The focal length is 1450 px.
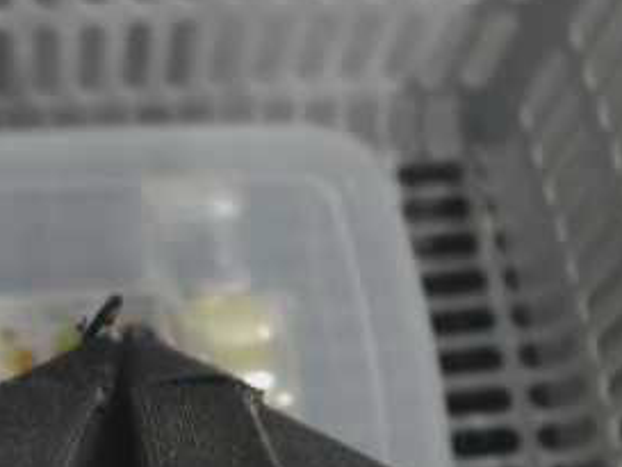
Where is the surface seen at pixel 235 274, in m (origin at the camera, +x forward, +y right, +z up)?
(0.396, -0.020, -0.011)

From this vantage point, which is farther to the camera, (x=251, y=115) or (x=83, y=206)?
(x=251, y=115)

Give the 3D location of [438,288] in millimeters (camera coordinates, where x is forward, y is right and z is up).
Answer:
(501, 43, -19)

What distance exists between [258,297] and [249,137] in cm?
5.1

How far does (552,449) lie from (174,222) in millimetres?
162

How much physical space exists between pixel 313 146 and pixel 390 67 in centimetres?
9.7

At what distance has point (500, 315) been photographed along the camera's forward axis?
1.612 ft

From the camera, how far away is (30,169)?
1.321 ft

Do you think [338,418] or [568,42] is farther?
[568,42]

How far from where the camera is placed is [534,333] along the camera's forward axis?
19.24 inches

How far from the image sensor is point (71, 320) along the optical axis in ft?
1.252

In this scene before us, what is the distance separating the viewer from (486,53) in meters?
0.510

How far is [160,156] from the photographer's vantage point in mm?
411

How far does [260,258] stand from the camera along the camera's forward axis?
1.312ft

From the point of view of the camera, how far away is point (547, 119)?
49.5 cm

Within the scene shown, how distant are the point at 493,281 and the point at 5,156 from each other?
178mm

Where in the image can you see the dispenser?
(30, 356)
